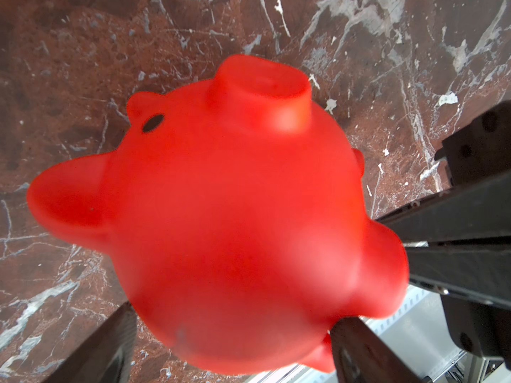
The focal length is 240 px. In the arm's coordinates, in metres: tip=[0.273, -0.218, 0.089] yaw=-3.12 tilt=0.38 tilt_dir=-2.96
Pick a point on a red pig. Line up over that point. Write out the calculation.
Red pig: pixel (236, 208)
Going straight down, the gripper lands at: (189, 213)
Gap right in the picture ≈ -0.003 m
Gap up in the picture ≈ 0.053 m
Picture right, in the arm's axes = (cos(yaw), sin(yaw)) = (cos(-3.12), sin(-3.12)) = (-1.000, -0.022)
Picture up, in the arm's axes = (-sin(yaw), cos(yaw)) = (0.022, -1.000)
Move = gap right · picture right + gap up · picture up = -0.003 · (-1.000, -0.022) + 0.053 · (0.022, -1.000) = (0.004, -0.053) m
Goal = tip + move = (0.273, -0.218) + (0.004, -0.053) = (0.277, -0.271) m
Distance to move = √(0.004² + (-0.053)²) = 0.053 m
Lined up to begin with (within 0.02 m)? 0.053 ≥ 0.02, so no
